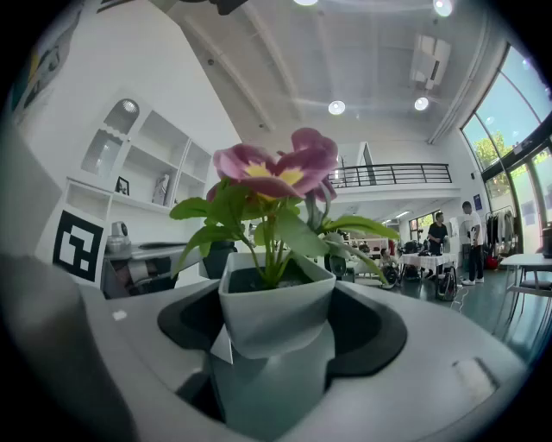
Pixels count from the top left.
- the depth at the spot at pixel (297, 104)? Give it in m. Answer in JSON.
- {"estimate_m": 3.59}
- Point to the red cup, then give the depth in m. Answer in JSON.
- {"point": null, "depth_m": null}
- Any upright white pot in view? Answer in JSON.
- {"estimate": true}
